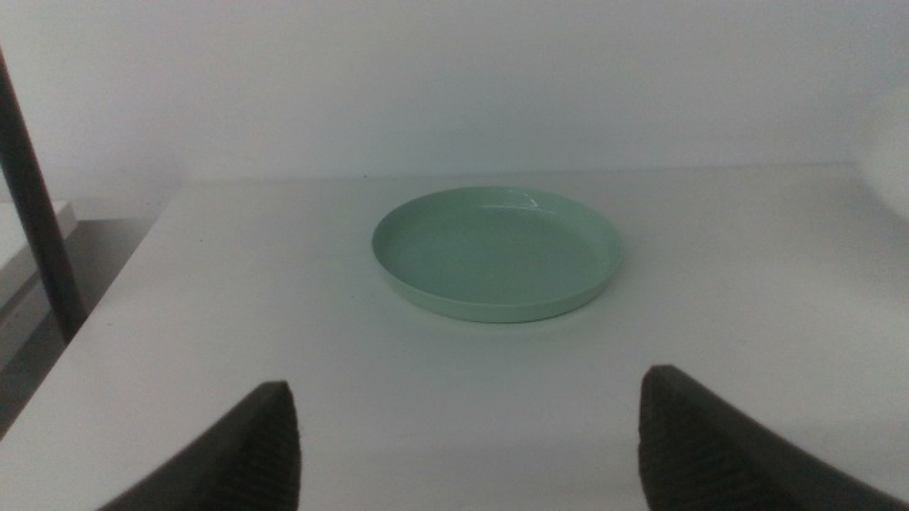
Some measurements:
* **the dark post near (17, 151) left-right relation to gripper:** left
* **viewer distance to the dark post near (17, 151):** 38.8 cm
